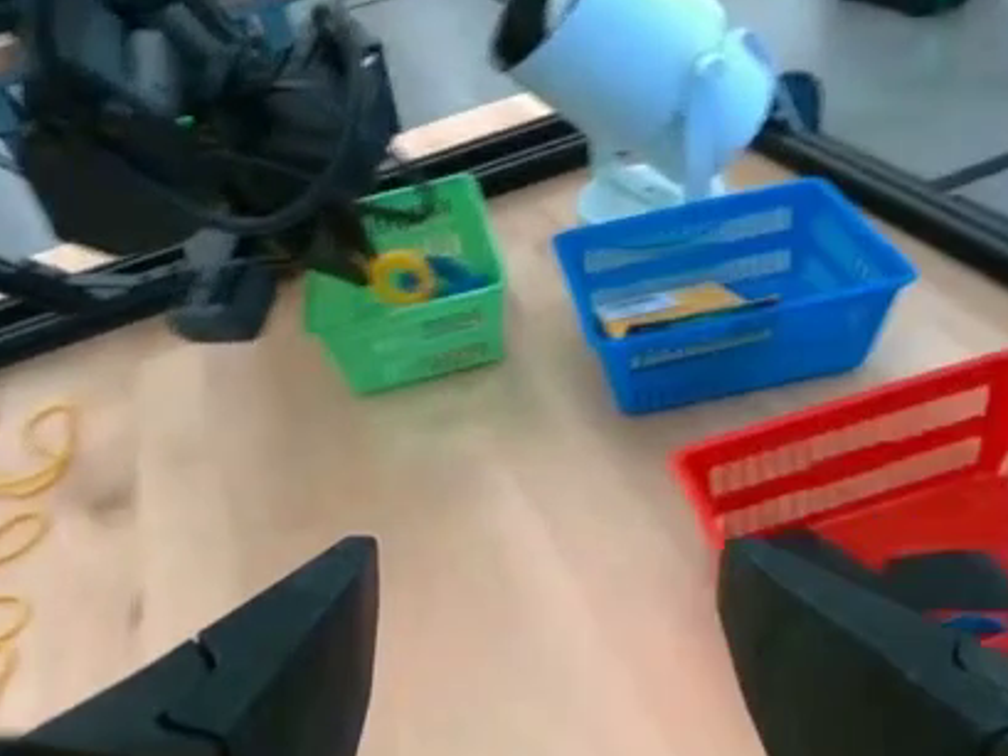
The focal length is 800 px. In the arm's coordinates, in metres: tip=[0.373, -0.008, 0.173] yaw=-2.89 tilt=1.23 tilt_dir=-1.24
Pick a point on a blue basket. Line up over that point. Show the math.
Blue basket: at (780, 242)
Spot straight below the gripper: below the image
Error right in the image: about 0.128 m
Error up in the image: about 0.352 m
Image right, in the arm's axes = (cos(yaw), sin(yaw)) = (cos(-2.89), sin(-2.89)) = (-0.969, -0.249)
Image up, in the arm's axes = (-sin(yaw), cos(yaw)) = (0.249, -0.969)
Move = error right * image right + error up * image up = 0.128 * (-0.969, -0.249) + 0.352 * (0.249, -0.969) = (-0.036, -0.373) m
New position = tip + move = (0.373, -0.008) + (-0.036, -0.373) = (0.337, -0.381) m
Length of the move = sqrt((-0.036)^2 + (-0.373)^2) = 0.375 m
Lined up before the move (within 0.02 m)? 0.375 >= 0.02, so no
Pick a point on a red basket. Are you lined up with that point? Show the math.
Red basket: at (972, 456)
Spot straight below the gripper: below the image
Error right in the image: about 0.161 m
Error up in the image: about 0.180 m
Image right, in the arm's axes = (cos(yaw), sin(yaw)) = (cos(-2.89), sin(-2.89)) = (-0.969, -0.249)
Image up, in the arm's axes = (-sin(yaw), cos(yaw)) = (0.249, -0.969)
Move = error right * image right + error up * image up = 0.161 * (-0.969, -0.249) + 0.180 * (0.249, -0.969) = (-0.111, -0.215) m
New position = tip + move = (0.373, -0.008) + (-0.111, -0.215) = (0.262, -0.223) m
Length of the move = sqrt((-0.111)^2 + (-0.215)^2) = 0.242 m
Lined up (within 0.02 m)? 0.242 >= 0.02, so no
